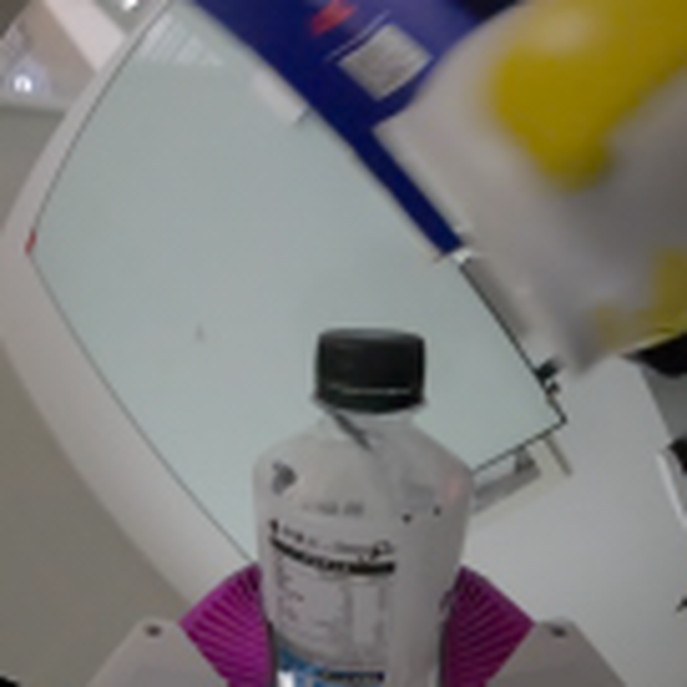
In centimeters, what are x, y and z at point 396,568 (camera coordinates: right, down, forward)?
(1.2, 4.9, 8.8)

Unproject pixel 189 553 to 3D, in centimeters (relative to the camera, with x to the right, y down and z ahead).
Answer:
(-66.6, 87.6, 165.0)

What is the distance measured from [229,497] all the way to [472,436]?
2.065 feet

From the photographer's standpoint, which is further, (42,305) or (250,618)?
(42,305)

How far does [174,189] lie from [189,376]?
42.0 centimetres

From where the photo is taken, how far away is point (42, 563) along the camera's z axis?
1.31 meters

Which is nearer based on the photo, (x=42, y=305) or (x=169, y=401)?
(x=169, y=401)

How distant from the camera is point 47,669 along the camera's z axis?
1024mm

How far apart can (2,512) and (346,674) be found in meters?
1.94

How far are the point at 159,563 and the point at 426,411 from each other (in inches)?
63.83

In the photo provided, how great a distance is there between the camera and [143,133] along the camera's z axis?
0.84 meters

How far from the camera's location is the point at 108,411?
61.65 inches

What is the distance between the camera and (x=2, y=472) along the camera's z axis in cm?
139.2

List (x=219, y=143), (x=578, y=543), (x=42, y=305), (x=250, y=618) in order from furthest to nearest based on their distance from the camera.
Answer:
1. (x=42, y=305)
2. (x=578, y=543)
3. (x=219, y=143)
4. (x=250, y=618)

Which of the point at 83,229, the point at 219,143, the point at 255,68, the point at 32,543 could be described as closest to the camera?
the point at 255,68

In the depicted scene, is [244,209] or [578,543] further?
[578,543]

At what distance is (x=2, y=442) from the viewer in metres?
1.47

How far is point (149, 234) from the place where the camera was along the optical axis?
0.90 meters

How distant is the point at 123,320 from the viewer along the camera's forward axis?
1.00 metres

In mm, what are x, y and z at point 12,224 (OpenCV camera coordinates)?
(-1523, -595, 1544)

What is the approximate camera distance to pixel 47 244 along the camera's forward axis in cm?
105.8

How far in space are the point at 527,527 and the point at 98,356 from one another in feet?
4.53

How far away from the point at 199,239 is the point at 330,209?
0.962 feet
